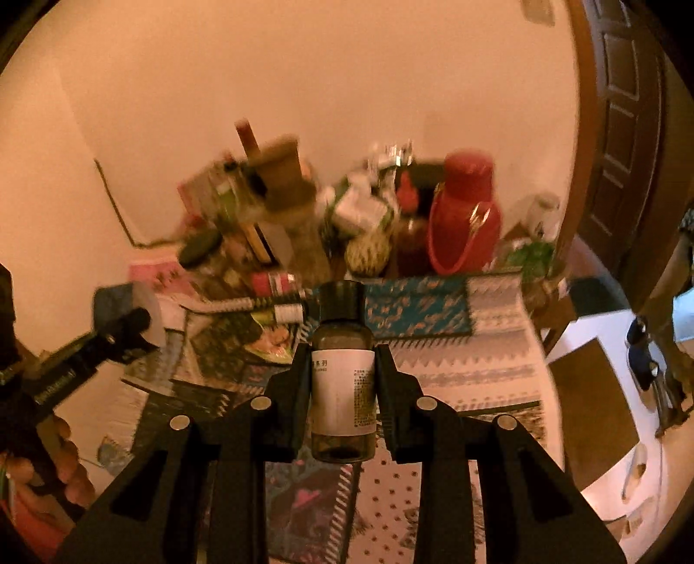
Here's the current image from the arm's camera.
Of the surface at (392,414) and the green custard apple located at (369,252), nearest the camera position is the surface at (392,414).
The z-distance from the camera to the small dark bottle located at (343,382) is 10 centimetres.
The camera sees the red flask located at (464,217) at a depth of 30 centimetres.
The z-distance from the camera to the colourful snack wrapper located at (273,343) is 39 centimetres.
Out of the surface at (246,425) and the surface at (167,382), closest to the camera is the surface at (246,425).
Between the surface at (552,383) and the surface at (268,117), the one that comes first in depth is the surface at (552,383).
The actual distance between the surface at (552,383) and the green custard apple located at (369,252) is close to 34 centimetres.
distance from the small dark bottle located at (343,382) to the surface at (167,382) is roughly 47 centimetres
